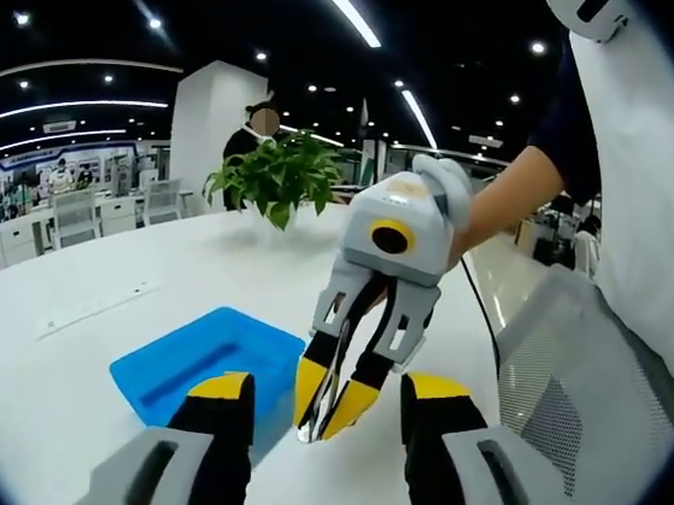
(1) Say how far point (193, 270) is from point (475, 326).
A. 568 mm
B. 282 mm
C. 199 mm
D. 400 mm
Solution: A
(2) Is the camera more than 300 mm away from point (369, 232)?
A. Yes
B. No
Solution: B
(3) Depth to point (475, 326), please.
A. 788 mm
B. 378 mm
Solution: B
(4) Tell me which of point (192, 240) and point (193, 270) is more distant from the lens.
A. point (192, 240)
B. point (193, 270)
Solution: A
